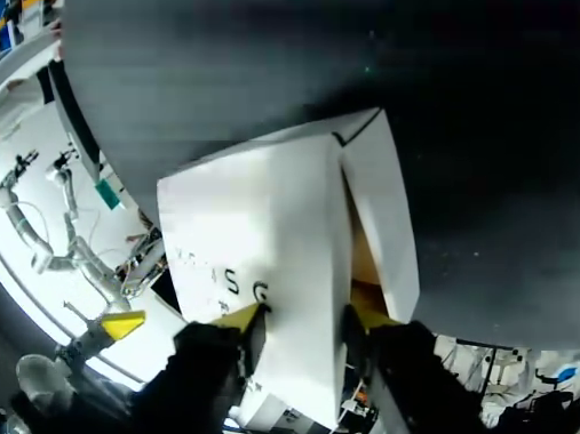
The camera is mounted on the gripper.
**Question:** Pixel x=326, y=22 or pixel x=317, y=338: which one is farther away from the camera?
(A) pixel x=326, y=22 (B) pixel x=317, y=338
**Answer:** (B)

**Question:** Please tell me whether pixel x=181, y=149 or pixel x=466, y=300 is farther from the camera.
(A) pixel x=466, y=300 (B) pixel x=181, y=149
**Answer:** (B)

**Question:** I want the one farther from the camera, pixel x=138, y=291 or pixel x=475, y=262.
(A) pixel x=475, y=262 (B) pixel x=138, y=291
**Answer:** (B)

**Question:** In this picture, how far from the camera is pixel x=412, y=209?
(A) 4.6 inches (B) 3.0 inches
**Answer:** (A)

